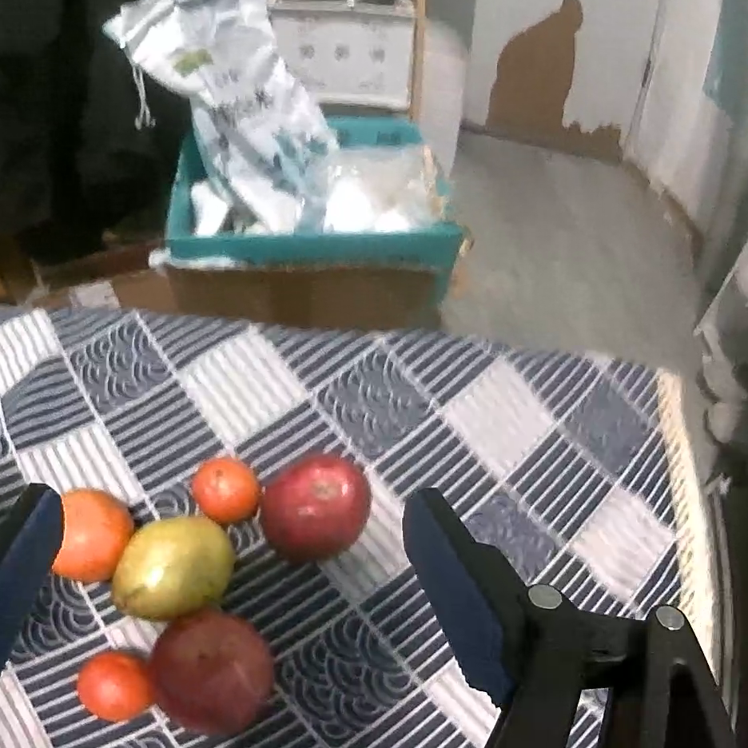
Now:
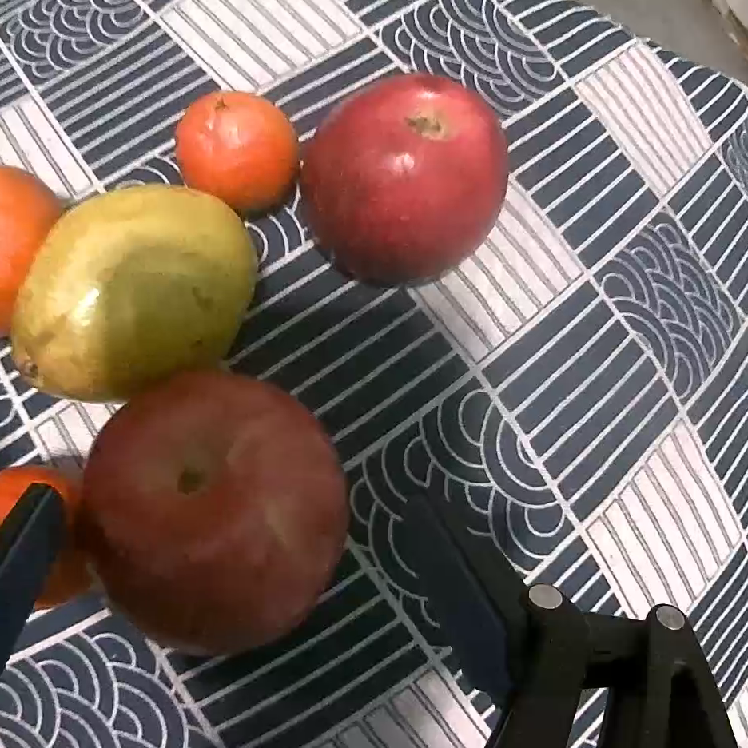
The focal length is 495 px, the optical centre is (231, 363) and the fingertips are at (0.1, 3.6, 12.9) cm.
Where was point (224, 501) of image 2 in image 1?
[217, 665]
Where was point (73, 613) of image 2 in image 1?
[131, 727]
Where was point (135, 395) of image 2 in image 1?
[174, 620]
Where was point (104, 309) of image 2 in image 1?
[164, 583]
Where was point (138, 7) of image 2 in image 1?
[166, 366]
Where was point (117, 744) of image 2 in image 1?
out of view
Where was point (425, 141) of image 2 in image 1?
[319, 500]
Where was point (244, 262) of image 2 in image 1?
[227, 559]
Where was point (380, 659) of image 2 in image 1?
out of view
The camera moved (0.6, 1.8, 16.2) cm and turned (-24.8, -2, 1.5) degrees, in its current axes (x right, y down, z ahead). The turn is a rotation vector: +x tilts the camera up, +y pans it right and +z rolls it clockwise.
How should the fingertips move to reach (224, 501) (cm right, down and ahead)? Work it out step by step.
Same point in image 1: (217, 665)
Lens distortion: too large to triangulate
Depth ≈ 9.7 cm
Right of the camera = (x - centre x) * depth / focal length = (224 - 231) * 9.7 / 495 = -0.1 cm
Down from the camera = (y - centre y) * depth / focal length = (501 - 363) * 9.7 / 495 = 2.7 cm
From the fingertips = (right, down, depth) - fingertips = (-0.1, 2.7, 9.7) - (0.1, 3.6, 12.9) = (-0.2, -0.9, -3.2) cm
If I closed now, would that point be between the fingertips? maybe
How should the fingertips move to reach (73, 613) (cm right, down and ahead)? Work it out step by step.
Same point in image 1: (131, 727)
Lens distortion: too large to triangulate
Depth ≈ 14.7 cm
Right of the camera ≈ -5.4 cm
Down from the camera ≈ 8.5 cm
From the fingertips = (right, down, depth) - fingertips = (-5.4, 8.5, 14.7) - (0.1, 3.6, 12.9) = (-5.5, 4.9, 1.8) cm
If I closed now, would that point be between the fingertips? no
